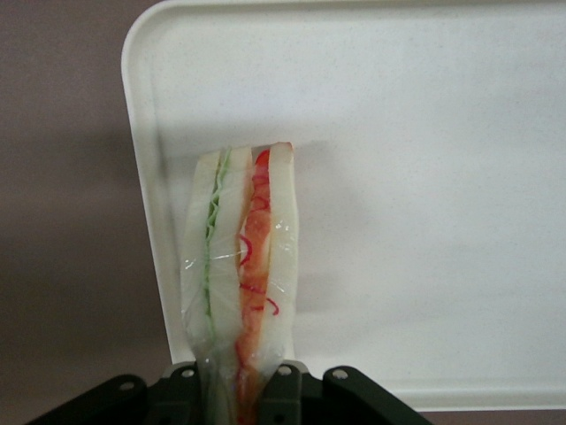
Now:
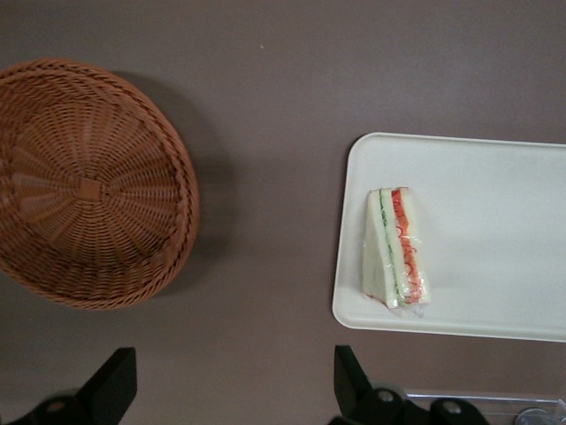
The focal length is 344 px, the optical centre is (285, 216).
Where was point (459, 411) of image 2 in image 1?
on the gripper
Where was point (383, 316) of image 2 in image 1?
hidden
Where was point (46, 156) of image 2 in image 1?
out of view
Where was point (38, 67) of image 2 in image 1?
out of view
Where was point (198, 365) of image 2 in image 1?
out of view
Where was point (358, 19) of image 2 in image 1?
out of view
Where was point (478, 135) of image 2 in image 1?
out of view
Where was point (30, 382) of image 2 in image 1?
out of view
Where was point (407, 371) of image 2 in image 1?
out of view
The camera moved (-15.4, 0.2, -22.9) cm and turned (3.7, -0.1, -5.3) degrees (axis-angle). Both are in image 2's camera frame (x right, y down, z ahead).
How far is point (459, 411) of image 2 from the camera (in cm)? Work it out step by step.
Same point in image 1: it moves with the camera, so can't triangulate
Depth: about 9.4 cm
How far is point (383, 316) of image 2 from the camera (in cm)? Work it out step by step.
Same point in image 1: hidden, so can't triangulate
Depth: about 47.7 cm
